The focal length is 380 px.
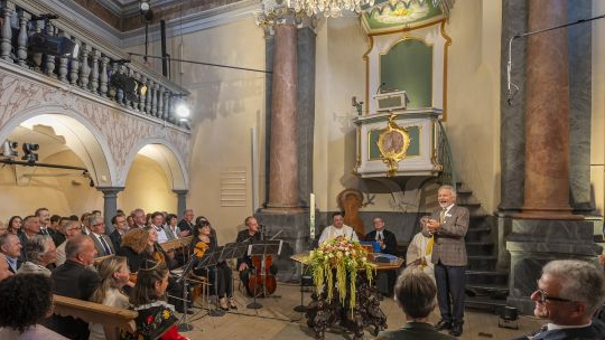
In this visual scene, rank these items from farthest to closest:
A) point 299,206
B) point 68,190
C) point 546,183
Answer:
point 68,190 > point 299,206 > point 546,183

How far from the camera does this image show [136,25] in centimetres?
1059

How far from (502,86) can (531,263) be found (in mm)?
2877

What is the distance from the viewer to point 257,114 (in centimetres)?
887

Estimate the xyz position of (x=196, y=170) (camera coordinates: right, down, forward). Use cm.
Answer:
(-265, 3, 924)

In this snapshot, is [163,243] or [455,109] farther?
[455,109]

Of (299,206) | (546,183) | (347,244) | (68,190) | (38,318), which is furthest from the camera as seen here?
(68,190)

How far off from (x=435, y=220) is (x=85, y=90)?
538 cm

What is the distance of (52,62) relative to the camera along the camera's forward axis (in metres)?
5.21

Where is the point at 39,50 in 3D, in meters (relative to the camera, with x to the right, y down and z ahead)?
(-3.51, -1.58, 4.91)

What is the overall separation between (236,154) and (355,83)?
312 cm

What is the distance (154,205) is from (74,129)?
4677 millimetres

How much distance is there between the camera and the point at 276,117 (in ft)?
26.0

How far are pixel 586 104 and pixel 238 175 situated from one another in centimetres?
643

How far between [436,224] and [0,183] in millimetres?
9100

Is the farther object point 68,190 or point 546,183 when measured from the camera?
point 68,190

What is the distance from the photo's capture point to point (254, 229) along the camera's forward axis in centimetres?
637

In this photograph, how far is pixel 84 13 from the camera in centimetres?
960

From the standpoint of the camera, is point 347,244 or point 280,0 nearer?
point 347,244

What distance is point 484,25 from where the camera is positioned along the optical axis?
7138 millimetres

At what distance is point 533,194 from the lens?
19.0 ft

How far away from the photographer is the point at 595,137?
6.33 meters

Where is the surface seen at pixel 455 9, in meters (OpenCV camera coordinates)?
(2.91, -3.09, 8.04)
